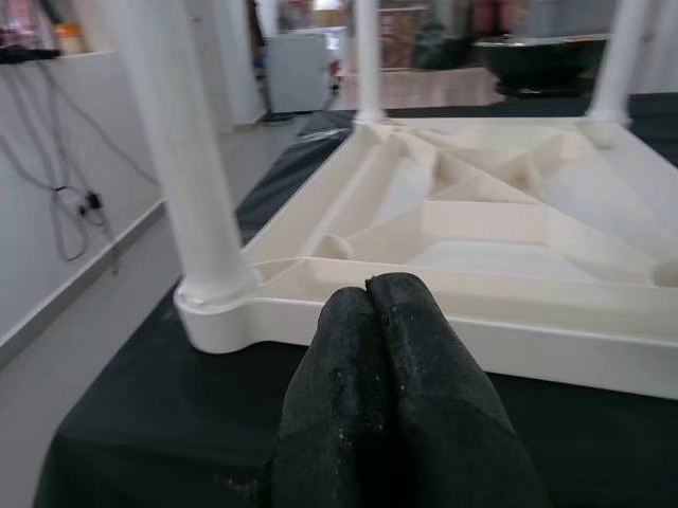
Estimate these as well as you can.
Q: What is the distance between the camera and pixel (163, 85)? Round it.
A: Depth: 17 centimetres.
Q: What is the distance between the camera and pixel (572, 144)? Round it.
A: Depth: 50 centimetres.
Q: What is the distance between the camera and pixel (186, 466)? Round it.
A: Depth: 19 centimetres.
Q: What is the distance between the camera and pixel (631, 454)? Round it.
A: Depth: 18 centimetres.
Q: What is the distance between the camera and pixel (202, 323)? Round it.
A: Depth: 22 centimetres.
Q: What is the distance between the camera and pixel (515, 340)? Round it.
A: Depth: 20 centimetres.
